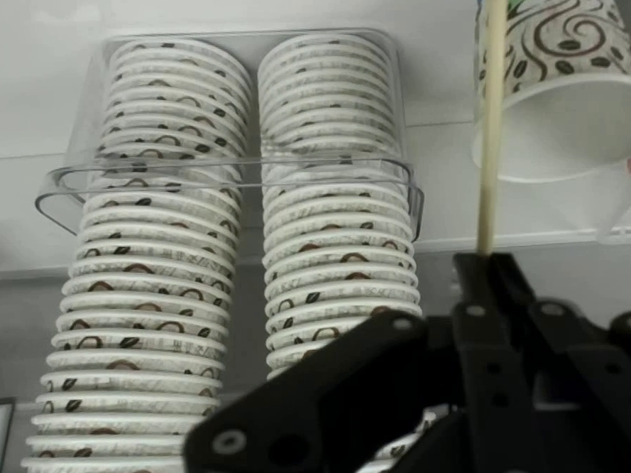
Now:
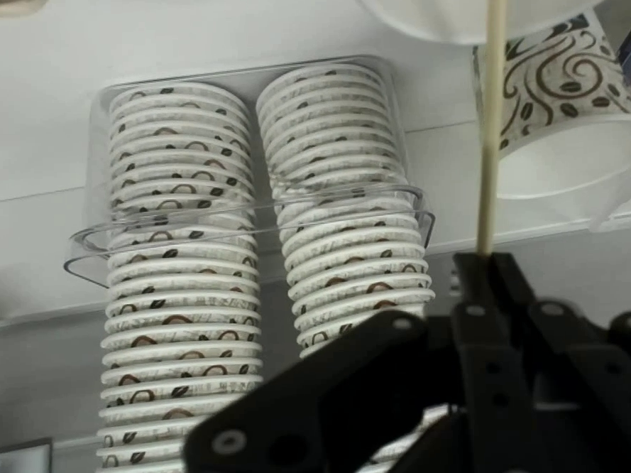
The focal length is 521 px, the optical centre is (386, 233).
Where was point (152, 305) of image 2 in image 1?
[115, 251]
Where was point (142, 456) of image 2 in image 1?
[78, 404]
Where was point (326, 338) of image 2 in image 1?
[293, 308]
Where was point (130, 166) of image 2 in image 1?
[119, 114]
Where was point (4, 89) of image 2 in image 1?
[9, 30]
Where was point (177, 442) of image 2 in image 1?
[117, 394]
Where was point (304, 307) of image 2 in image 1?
[275, 274]
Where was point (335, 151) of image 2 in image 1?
[327, 117]
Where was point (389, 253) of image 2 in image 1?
[370, 225]
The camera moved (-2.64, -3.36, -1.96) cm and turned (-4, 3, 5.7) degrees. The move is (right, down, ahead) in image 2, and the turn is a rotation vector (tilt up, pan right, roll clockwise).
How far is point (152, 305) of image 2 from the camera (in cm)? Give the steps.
Same point in image 1: (115, 251)
Lens distortion: small
Without the rotation = (115, 251) rotated by (4, -3, -5.7) degrees = (81, 244)
Parallax in x = 81 - 152 = -71 px
Pixels from centre = 81 - 386 = -305 px
Depth = (focal length * move right - pixels from centre * move ahead) / parallax = (521 * (-2.64) - (-305) * (-1.96)) / (-71) = (-1375.44 - 597.8) / (-71) = -1973.24 / (-71) = 27.8 cm
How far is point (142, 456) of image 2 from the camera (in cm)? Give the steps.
Same point in image 1: (78, 404)
Lens distortion: small
Without the rotation = (78, 404) rotated by (4, -3, -5.7) degrees = (65, 400)
Parallax in x = 65 - 142 = -77 px
Pixels from centre = 65 - 386 = -321 px
Depth = (focal length * move right - pixels from centre * move ahead) / parallax = (521 * (-2.64) - (-321) * (-1.96)) / (-77) = (-1375.44 - 629.16) / (-77) = -2004.6 / (-77) = 26.0 cm
